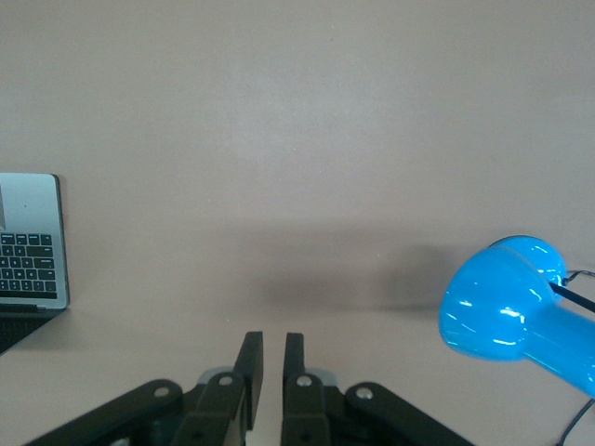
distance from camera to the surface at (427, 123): 20.2in.
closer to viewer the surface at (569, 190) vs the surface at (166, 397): The surface at (166, 397).
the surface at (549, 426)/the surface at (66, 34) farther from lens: The surface at (549, 426).
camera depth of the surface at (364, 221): 21.2in.
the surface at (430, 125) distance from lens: 20.3in.
